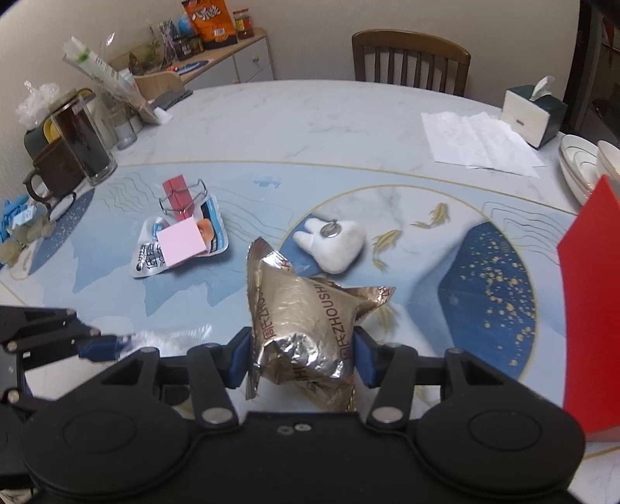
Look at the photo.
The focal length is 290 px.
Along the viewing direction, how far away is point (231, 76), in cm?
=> 79.6 cm
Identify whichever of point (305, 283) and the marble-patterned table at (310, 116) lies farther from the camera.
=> the marble-patterned table at (310, 116)
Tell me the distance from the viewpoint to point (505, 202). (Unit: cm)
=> 27.0 cm
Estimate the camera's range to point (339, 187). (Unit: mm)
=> 309 mm
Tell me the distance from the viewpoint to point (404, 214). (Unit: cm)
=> 27.5 cm
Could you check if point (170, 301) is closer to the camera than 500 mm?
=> yes
